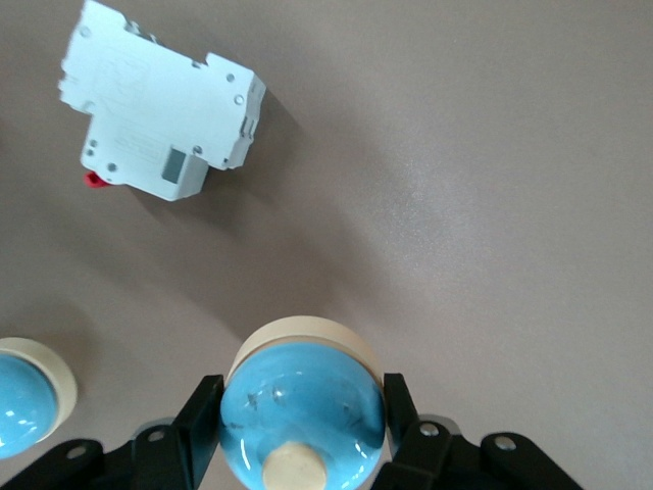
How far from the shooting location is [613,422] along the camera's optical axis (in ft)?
0.79

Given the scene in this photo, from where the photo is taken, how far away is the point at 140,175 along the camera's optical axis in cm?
17.5

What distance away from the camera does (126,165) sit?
0.17m

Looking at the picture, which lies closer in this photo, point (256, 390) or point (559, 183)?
point (256, 390)

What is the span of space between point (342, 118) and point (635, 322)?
20.4 cm

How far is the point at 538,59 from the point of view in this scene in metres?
0.20

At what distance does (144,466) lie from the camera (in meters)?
0.10

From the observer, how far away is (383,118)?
203 millimetres

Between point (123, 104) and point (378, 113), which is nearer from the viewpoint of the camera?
point (123, 104)

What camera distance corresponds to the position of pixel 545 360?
23.2 centimetres

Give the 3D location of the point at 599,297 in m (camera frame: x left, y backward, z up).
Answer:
(-0.154, -0.223, -0.029)

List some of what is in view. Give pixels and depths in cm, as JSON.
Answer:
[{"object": "breaker", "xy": [158, 114], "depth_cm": 16.9}, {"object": "blue bell", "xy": [303, 407], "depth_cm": 12.1}]

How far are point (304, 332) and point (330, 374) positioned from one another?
2.1 cm

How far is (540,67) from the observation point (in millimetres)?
198

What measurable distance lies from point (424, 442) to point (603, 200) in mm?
179

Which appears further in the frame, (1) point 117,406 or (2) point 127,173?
(1) point 117,406

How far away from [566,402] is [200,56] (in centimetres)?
28.5

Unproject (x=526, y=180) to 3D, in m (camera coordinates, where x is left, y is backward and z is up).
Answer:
(-0.106, -0.209, 0.035)
